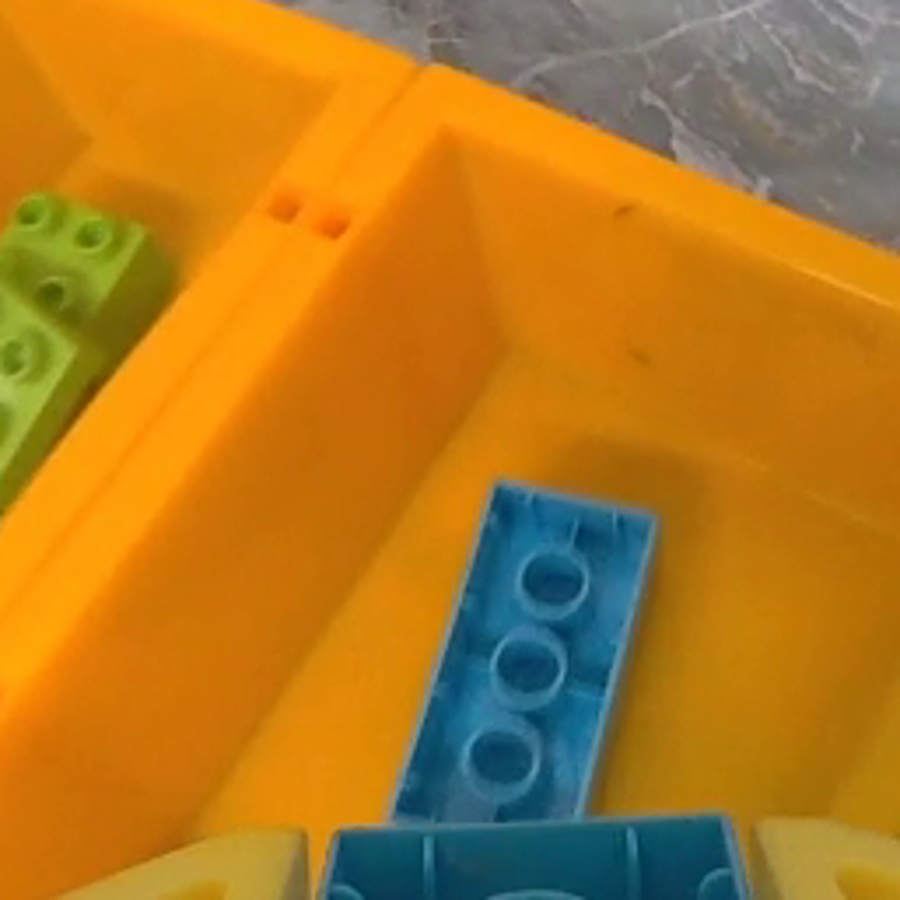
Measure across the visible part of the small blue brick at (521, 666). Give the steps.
Actual size ≈ 3.0 cm
Edge pixels: (446, 645), (614, 693)
Size in the image = √((614 - 446)² + (693 - 645)²) = 175 px
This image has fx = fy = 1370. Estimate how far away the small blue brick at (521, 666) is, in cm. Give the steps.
Depth = focal length × actual size / size in the image = 1370 × 3.0 / 175 = 23.5 cm
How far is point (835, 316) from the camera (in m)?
0.207
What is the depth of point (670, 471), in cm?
26.8
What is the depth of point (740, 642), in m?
0.253
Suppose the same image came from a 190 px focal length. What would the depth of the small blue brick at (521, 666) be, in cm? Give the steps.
Depth = focal length × actual size / size in the image = 190 × 3.0 / 175 = 3.3 cm
